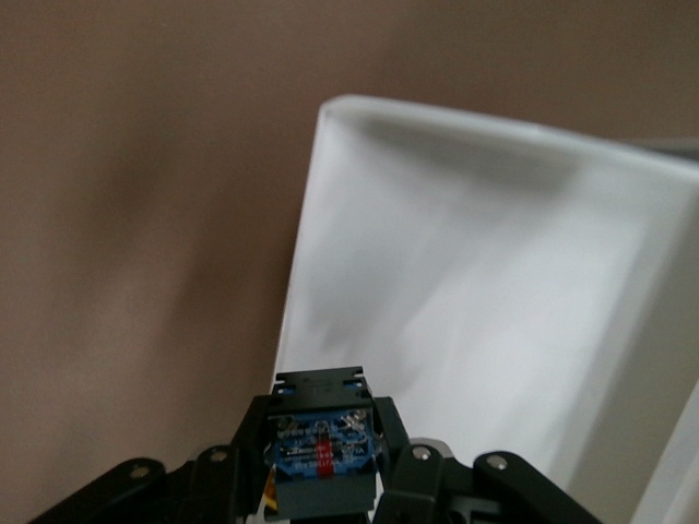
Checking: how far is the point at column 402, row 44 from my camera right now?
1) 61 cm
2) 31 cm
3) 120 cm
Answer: 2
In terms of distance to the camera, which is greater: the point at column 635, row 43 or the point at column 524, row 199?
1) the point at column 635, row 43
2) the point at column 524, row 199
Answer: 1
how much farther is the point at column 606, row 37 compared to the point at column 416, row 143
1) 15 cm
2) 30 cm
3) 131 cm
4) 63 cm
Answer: 1
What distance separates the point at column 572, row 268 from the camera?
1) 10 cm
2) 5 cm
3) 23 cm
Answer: 3
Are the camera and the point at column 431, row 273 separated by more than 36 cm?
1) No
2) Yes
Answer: 1
